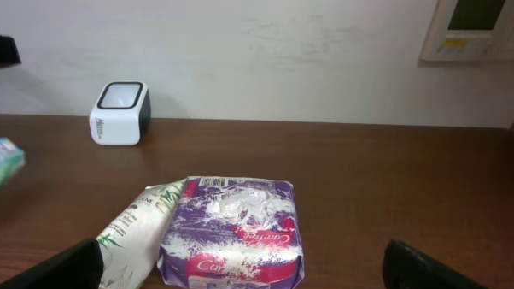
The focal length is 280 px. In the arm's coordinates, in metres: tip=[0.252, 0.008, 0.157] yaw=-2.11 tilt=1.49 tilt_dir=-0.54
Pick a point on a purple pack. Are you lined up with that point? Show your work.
Purple pack: pixel (230, 249)
Where the gripper would land, going straight down: below the image
Error right in the image ≈ -0.008 m
Error up in the image ≈ 0.103 m
Image right, in the arm's axes = (cos(yaw), sin(yaw)) = (cos(-2.11), sin(-2.11)) = (-0.513, -0.858)
Image up, in the arm's axes = (-sin(yaw), cos(yaw)) = (0.858, -0.513)
Move = error right · image right + error up · image up = -0.008 · (-0.513, -0.858) + 0.103 · (0.858, -0.513) = (0.092, -0.046) m
Target = tip + move = (0.252, 0.008) + (0.092, -0.046) = (0.344, -0.038) m
Length of the move = √(0.092² + (-0.046)²) = 0.103 m
Lined up (within 0.02 m)? 0.103 ≥ 0.02, so no
